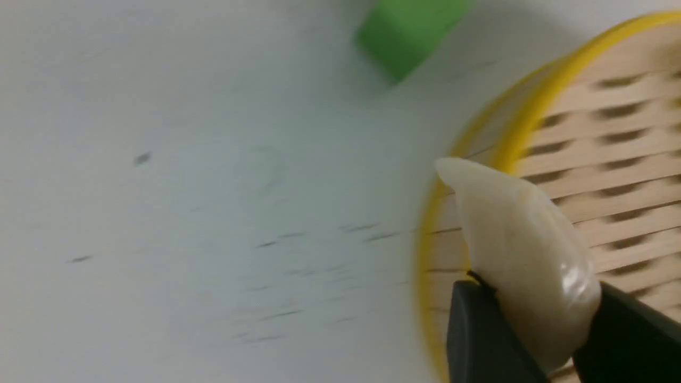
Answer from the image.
**Question:** So how far away from us is the spot at <323, 166> in this picture?
A) 80 cm
B) 24 cm
C) 13 cm
D) 43 cm
**Answer:** B

**Question:** how far apart the spot at <323, 166> and the spot at <69, 339>
A) 9 cm
B) 13 cm
**Answer:** B

**Question:** So how far away from us is the spot at <331, 168> in this picture?
A) 33 cm
B) 24 cm
**Answer:** B

**Question:** Say which is nearer to the lens: the spot at <69, 339> or the spot at <372, 365>.
A) the spot at <69, 339>
B) the spot at <372, 365>
**Answer:** A

**Question:** How far does the spot at <10, 74> lie from the point of view of this shot?
A) 99 cm
B) 10 cm
C) 21 cm
D) 45 cm
**Answer:** C

